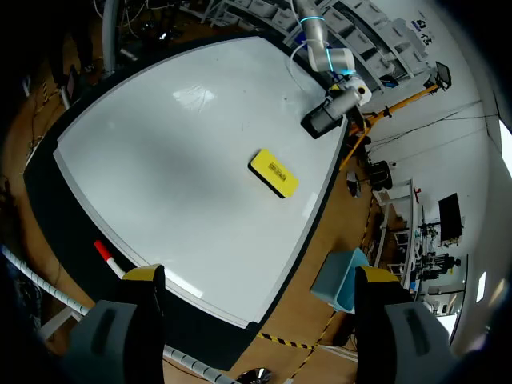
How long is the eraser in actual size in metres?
0.115 metres

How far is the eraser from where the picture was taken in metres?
0.342 metres

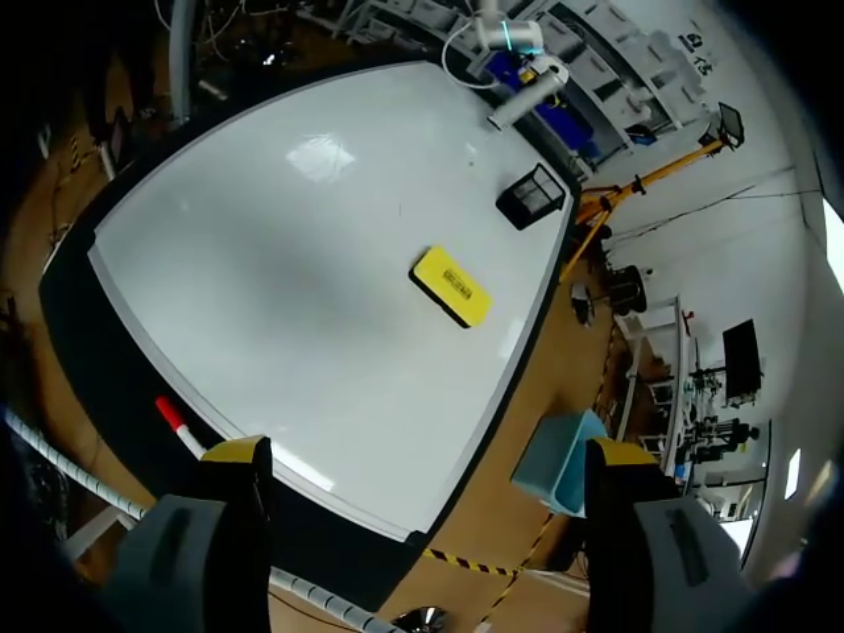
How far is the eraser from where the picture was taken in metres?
0.343 metres

